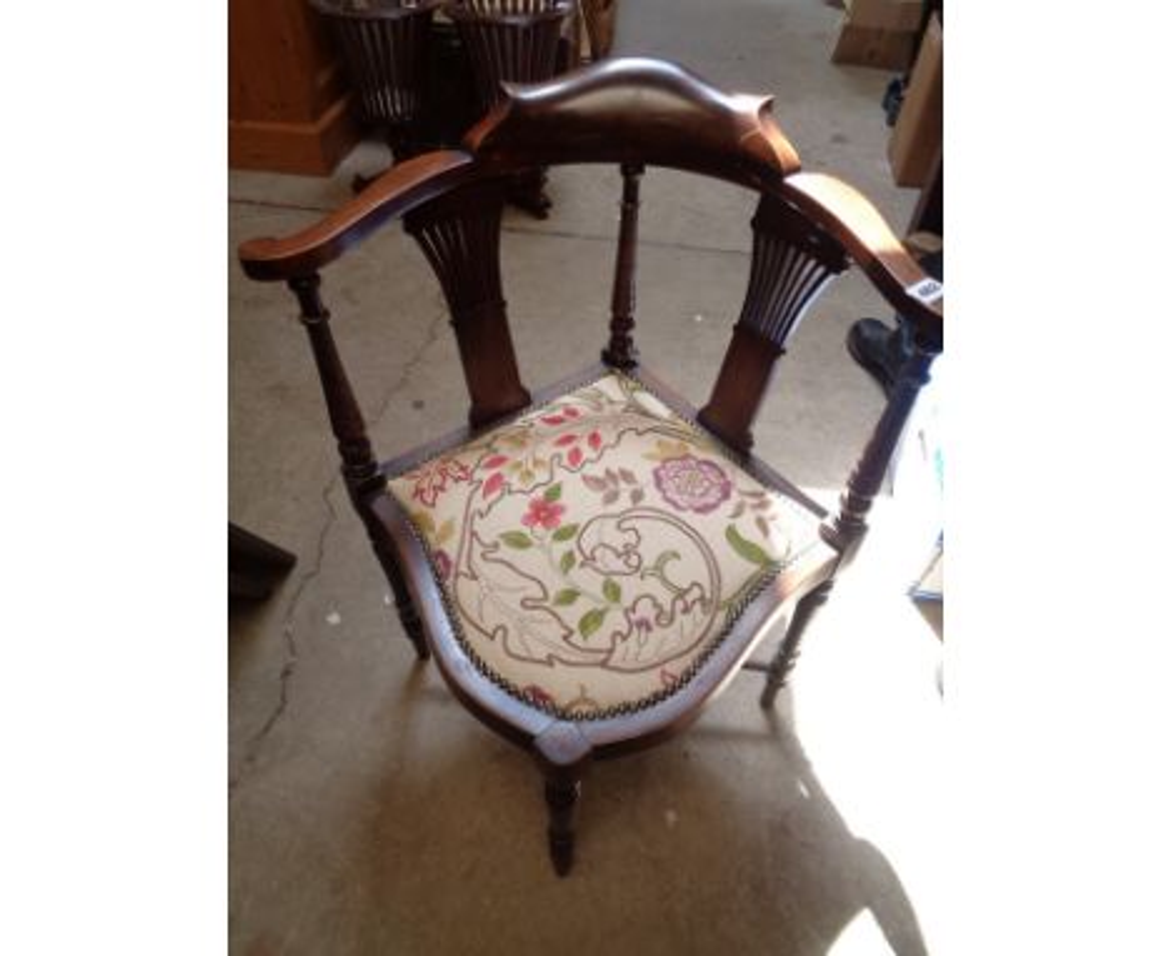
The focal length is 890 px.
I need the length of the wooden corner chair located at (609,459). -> 0.864 m end to end.
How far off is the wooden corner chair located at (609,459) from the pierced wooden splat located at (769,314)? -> 0.242 m
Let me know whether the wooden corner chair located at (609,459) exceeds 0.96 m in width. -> No
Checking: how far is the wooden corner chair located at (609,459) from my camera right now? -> The wooden corner chair located at (609,459) sits about 1.013 m away.
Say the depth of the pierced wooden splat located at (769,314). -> Maybe 0.996 m.
